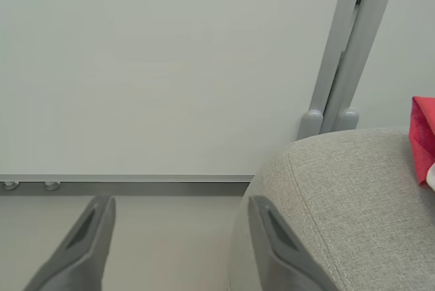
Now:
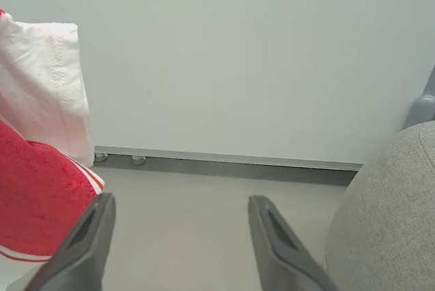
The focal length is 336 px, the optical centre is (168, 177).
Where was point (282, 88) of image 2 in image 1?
[184, 108]
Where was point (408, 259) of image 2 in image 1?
hidden
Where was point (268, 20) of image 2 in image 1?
[162, 44]
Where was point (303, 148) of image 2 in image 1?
[211, 164]
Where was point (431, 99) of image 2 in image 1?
[317, 113]
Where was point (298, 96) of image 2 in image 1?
[199, 115]
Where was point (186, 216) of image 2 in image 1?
hidden
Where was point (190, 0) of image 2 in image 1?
[83, 25]
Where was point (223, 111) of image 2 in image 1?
[131, 133]
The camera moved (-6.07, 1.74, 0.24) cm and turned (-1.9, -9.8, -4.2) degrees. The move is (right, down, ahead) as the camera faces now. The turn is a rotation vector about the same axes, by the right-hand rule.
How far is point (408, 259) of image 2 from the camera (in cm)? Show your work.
Same point in image 1: hidden, so can't triangulate
Depth by eye ≈ 27.3 cm
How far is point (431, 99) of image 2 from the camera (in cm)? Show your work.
Same point in image 1: (317, 113)
Lens distortion: too large to triangulate
Depth by eye ≈ 55.2 cm
